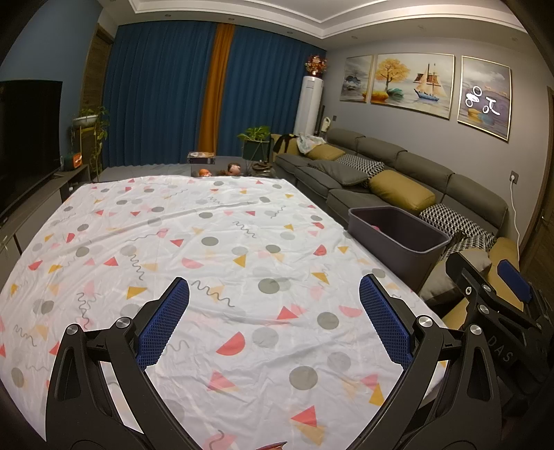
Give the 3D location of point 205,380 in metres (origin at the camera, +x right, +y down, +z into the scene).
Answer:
(-0.071, 0.162, 0.160)

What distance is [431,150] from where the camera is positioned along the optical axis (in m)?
1.651

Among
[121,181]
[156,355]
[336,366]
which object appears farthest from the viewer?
[121,181]

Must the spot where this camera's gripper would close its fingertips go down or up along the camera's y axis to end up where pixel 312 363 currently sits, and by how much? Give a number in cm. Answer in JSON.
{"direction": "down", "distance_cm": 12.9}

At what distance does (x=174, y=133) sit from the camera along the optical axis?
9.126ft

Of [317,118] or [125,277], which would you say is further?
[317,118]

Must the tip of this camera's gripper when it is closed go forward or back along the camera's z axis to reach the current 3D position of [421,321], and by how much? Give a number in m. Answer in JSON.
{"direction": "back", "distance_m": 0.070}

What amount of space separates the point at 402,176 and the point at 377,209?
1527mm

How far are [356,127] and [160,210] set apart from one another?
115.18 inches

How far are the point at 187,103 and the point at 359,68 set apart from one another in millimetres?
2629

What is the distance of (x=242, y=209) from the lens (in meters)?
0.520

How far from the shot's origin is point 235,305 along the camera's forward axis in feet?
0.858

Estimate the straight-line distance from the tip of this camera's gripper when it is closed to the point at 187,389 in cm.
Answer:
15.9

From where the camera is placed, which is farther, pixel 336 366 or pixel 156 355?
pixel 336 366

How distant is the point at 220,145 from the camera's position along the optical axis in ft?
10.408

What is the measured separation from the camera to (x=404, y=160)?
1799mm

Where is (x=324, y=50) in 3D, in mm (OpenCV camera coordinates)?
(917, -3160, 2890)

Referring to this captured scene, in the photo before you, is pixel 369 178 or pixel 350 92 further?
pixel 350 92

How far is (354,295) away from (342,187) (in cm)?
167.4

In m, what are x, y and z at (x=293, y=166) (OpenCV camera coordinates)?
(0.208, -0.621, 2.354)

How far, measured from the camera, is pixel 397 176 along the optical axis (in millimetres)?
1739

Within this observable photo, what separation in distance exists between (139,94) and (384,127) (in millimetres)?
3456

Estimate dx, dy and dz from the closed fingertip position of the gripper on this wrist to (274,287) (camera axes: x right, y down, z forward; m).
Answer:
(0.000, 0.065, 0.176)

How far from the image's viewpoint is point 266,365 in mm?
191

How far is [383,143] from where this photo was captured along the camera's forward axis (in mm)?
2092

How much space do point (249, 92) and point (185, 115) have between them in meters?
1.066

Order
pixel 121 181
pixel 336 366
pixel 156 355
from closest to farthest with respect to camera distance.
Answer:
1. pixel 156 355
2. pixel 336 366
3. pixel 121 181
